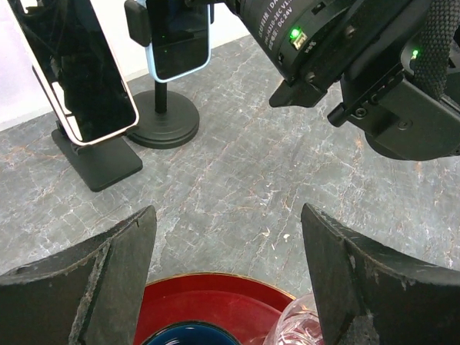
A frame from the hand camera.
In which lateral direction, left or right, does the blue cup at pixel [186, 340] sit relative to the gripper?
With the gripper as reference, the blue cup at pixel [186, 340] sits to the left.
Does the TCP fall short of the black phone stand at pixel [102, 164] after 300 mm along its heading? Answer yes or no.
No
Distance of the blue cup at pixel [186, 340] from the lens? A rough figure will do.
Along the camera's viewing axis, the blue cup at pixel [186, 340] is 207 mm out.
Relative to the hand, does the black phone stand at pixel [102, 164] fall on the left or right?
Aligning the TCP with the black phone stand at pixel [102, 164] requires a shift to the left.
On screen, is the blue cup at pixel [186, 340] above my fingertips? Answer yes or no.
No.
